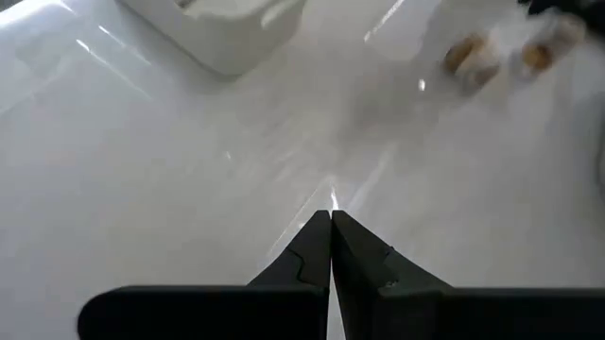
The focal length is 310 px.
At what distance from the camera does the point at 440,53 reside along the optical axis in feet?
1.18

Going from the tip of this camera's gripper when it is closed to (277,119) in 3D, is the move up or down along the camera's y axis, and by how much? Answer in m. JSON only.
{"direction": "up", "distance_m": 0.069}

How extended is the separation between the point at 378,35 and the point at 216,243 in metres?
0.29

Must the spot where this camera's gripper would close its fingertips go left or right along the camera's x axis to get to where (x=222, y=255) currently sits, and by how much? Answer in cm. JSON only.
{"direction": "left", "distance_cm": 7.3}

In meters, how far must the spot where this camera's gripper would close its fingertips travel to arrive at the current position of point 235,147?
0.18

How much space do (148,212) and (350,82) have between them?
22.5cm

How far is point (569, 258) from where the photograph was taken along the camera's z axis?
288 mm

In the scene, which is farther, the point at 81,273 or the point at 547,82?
the point at 547,82

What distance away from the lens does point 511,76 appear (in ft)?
1.20

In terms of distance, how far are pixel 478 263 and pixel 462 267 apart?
0.02 m

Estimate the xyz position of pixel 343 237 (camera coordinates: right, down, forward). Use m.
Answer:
(0.010, 0.017, 0.082)

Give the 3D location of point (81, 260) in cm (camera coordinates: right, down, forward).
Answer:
(-16.0, 6.3, 21.8)

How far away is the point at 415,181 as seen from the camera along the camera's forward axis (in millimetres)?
289

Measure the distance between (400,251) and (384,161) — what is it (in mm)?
84

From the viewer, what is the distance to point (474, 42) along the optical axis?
334mm

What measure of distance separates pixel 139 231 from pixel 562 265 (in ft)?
1.23

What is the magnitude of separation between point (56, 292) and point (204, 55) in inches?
8.44

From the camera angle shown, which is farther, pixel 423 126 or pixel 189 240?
pixel 423 126

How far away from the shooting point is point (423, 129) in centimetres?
31.3

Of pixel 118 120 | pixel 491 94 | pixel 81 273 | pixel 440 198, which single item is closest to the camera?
pixel 81 273

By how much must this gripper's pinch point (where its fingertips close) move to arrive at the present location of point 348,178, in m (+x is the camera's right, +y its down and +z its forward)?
(0.029, -0.013, 0.168)

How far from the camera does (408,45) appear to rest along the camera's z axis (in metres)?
0.35

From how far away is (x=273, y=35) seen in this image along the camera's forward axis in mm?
286

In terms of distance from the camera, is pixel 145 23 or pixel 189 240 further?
pixel 145 23

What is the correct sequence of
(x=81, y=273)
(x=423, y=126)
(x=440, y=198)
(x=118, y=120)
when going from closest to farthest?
(x=81, y=273) → (x=118, y=120) → (x=440, y=198) → (x=423, y=126)

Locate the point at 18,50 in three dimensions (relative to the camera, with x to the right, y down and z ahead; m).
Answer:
(-0.251, -0.107, 0.266)

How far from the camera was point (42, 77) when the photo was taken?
0.856 ft
